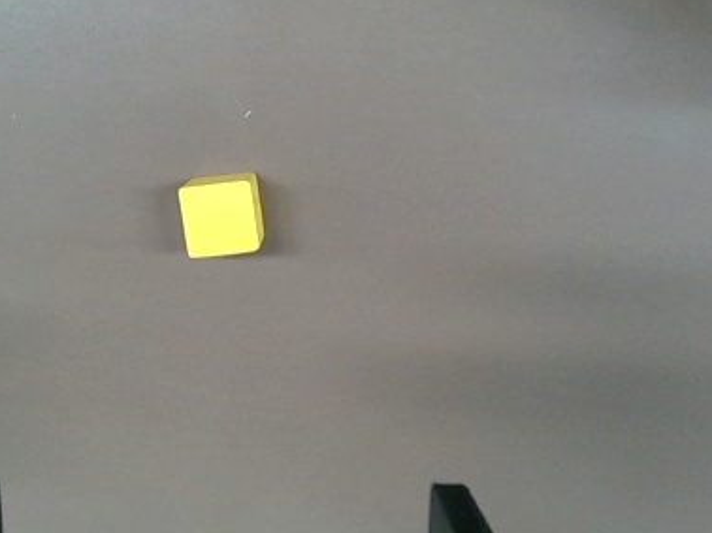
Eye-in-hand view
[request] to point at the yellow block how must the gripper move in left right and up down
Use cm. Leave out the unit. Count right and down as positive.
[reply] (-1.9, -4.2)
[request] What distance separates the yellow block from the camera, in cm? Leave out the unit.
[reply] 48.9
